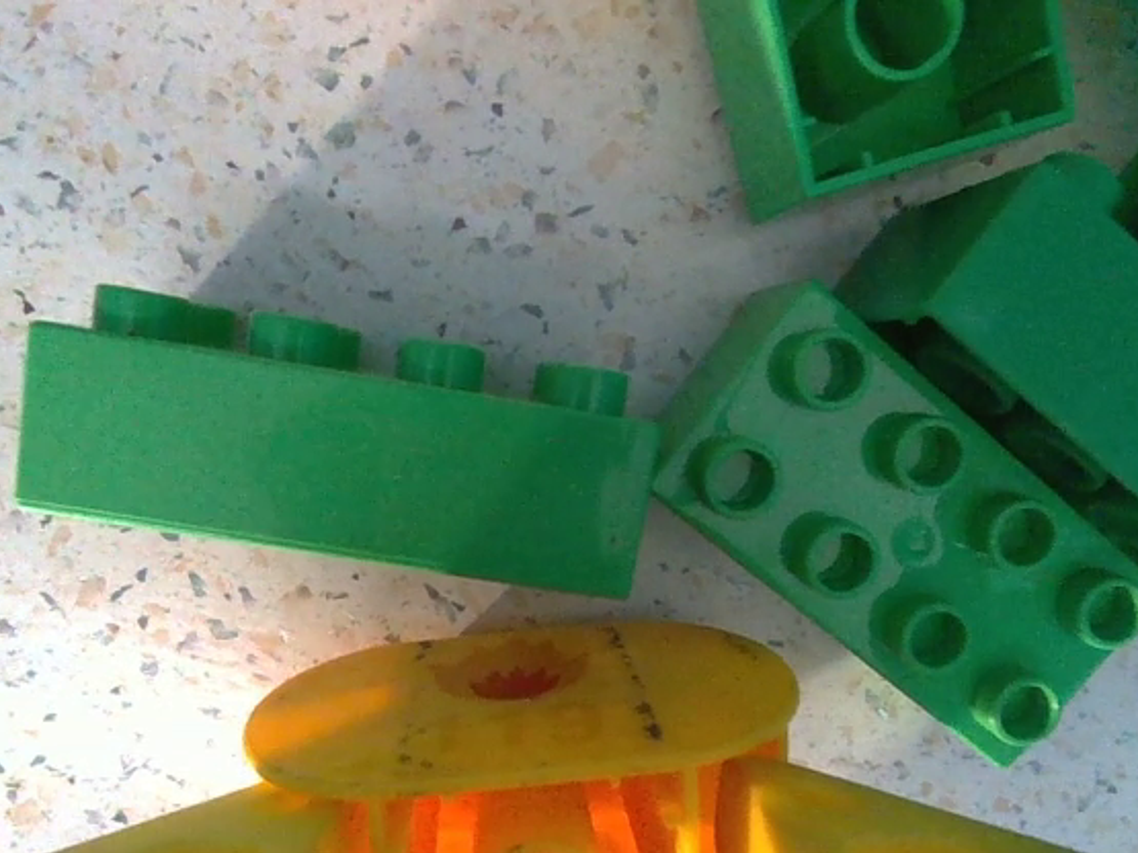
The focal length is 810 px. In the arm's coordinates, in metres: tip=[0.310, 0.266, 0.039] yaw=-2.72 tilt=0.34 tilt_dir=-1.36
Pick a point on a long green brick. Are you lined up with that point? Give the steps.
Long green brick: pixel (331, 454)
Spot straight below the gripper: (548, 798)
Gap right in the picture ~ -0.021 m
Gap up in the picture ~ 0.040 m
Picture right, in the arm's axes = (cos(yaw), sin(yaw)) = (cos(-2.72), sin(-2.72)) = (-0.912, -0.409)
Picture up, in the arm's axes = (-sin(yaw), cos(yaw)) = (0.409, -0.912)
Move = gap right * picture right + gap up * picture up = -0.021 * (-0.912, -0.409) + 0.040 * (0.409, -0.912) = (0.036, -0.028) m
Goal = tip + move = (0.310, 0.266) + (0.036, -0.028) = (0.346, 0.238) m
Length of the move = sqrt(0.036**2 + (-0.028)**2) = 0.046 m
Lined up (within 0.02 m)? 0.046 >= 0.02, so no
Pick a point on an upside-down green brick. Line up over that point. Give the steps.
Upside-down green brick: pixel (892, 85)
Spot straight below the gripper: (548, 798)
Gap right in the picture ~ 0.039 m
Gap up in the picture ~ 0.080 m
Picture right, in the arm's axes = (cos(yaw), sin(yaw)) = (cos(-2.72), sin(-2.72)) = (-0.912, -0.409)
Picture up, in the arm's axes = (-sin(yaw), cos(yaw)) = (0.409, -0.912)
Move = gap right * picture right + gap up * picture up = 0.039 * (-0.912, -0.409) + 0.080 * (0.409, -0.912) = (-0.003, -0.089) m
Goal = tip + move = (0.310, 0.266) + (-0.003, -0.089) = (0.307, 0.177) m
Length of the move = sqrt((-0.003)**2 + (-0.089)**2) = 0.089 m
Lined up already (within 0.02 m)? 0.089 >= 0.02, so no
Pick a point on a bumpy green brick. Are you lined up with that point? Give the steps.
Bumpy green brick: pixel (882, 542)
Spot straight below the gripper: (548, 798)
Gap right in the picture ~ 0.042 m
Gap up in the picture ~ 0.028 m
Picture right, in the arm's axes = (cos(yaw), sin(yaw)) = (cos(-2.72), sin(-2.72)) = (-0.912, -0.409)
Picture up, in the arm's axes = (-sin(yaw), cos(yaw)) = (0.409, -0.912)
Move = gap right * picture right + gap up * picture up = 0.042 * (-0.912, -0.409) + 0.028 * (0.409, -0.912) = (-0.027, -0.043) m
Goal = tip + move = (0.310, 0.266) + (-0.027, -0.043) = (0.283, 0.223) m
Length of the move = sqrt((-0.027)**2 + (-0.043)**2) = 0.051 m
Lined up (within 0.02 m)? 0.051 >= 0.02, so no
